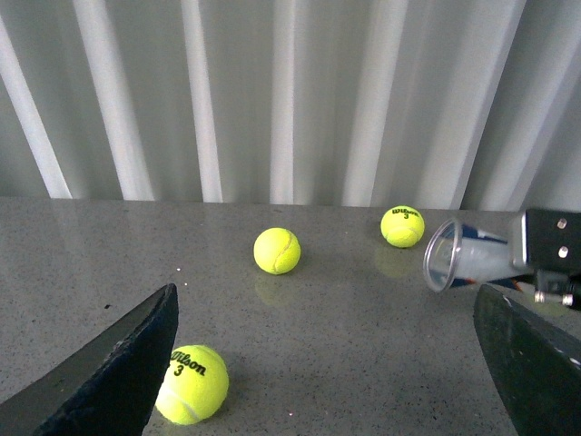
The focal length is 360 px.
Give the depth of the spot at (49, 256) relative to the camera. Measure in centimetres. Somewhere near 53.7cm.
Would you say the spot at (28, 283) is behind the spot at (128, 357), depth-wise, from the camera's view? yep
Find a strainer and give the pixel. No strainer in view, so I can't say.
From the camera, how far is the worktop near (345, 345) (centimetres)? It's 42.2cm away.
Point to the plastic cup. (454, 257)
